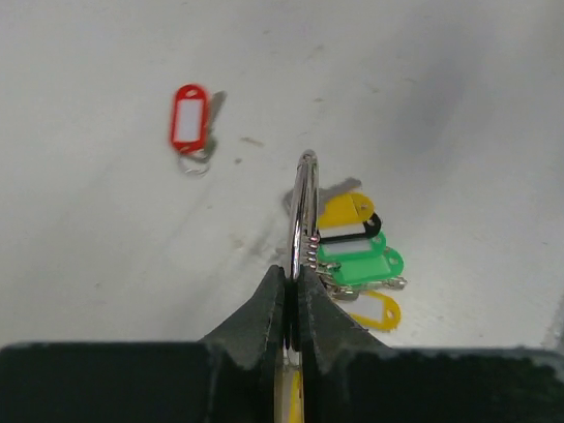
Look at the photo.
The estimated depth of the surface at (272,246) from the camera is 25.0 cm.
The estimated depth of the surface at (302,334) from the camera is 8.5 cm.
The estimated depth of the surface at (45,238) from the camera is 23.5 cm.
The estimated depth of the surface at (206,288) from the camera is 23.8 cm.
The estimated depth of the surface at (38,222) from the camera is 23.7 cm.
The estimated depth of the surface at (126,98) from the camera is 26.5 cm.
From the viewpoint of this photo, the surface at (471,169) is 28.2 cm away.
The surface at (126,98) lies at a distance from the surface at (471,169) of about 23.8 cm.
